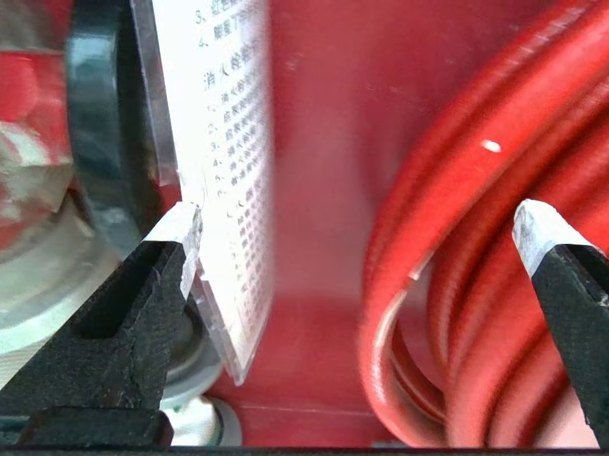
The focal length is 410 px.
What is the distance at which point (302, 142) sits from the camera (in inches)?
9.94

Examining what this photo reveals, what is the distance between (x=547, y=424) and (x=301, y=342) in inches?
10.91

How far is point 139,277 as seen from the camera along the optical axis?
92 millimetres

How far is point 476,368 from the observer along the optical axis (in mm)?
171

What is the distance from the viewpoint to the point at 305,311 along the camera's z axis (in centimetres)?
37.5

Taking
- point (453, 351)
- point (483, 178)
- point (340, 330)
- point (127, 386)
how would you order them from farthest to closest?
point (340, 330) > point (453, 351) > point (483, 178) > point (127, 386)

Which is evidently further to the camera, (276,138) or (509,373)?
(276,138)

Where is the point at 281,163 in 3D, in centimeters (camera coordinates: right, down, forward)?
(-1.4, -4.2, 26.4)

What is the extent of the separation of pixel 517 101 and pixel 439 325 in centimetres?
12.1

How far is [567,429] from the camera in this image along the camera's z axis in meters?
0.14

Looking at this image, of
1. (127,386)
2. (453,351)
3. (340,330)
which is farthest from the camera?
(340,330)

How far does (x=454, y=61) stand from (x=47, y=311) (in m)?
0.24

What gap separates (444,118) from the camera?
0.566ft

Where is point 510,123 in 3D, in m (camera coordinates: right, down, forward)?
(0.071, -0.036, 0.137)

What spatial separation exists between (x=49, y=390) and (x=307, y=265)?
10.58 inches

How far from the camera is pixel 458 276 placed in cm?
19.1

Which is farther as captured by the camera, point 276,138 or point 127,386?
point 276,138

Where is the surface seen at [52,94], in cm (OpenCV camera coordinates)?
(-8.5, -4.5, 14.2)

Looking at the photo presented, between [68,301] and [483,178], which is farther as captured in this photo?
[68,301]

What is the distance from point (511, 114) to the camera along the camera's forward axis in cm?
13.7

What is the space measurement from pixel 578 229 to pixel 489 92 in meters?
0.06

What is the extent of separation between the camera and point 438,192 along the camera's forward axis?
0.513 ft

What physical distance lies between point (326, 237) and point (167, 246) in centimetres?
21.4
